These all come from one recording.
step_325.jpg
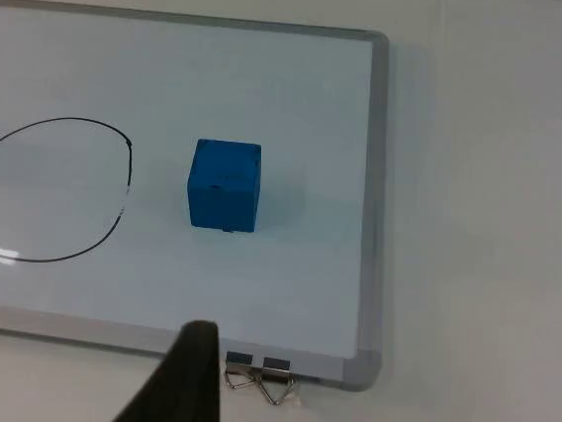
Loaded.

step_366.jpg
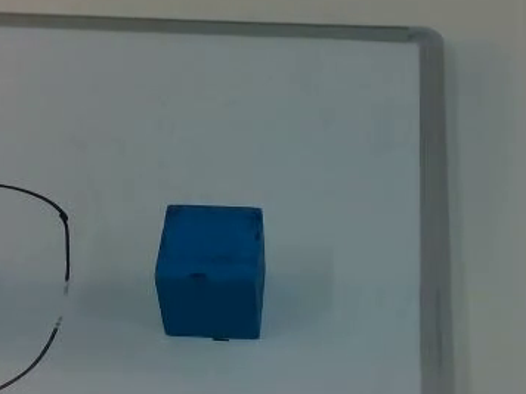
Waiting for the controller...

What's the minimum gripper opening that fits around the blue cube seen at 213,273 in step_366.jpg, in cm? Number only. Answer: 5.3
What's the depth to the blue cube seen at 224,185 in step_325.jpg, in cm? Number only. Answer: 43.0
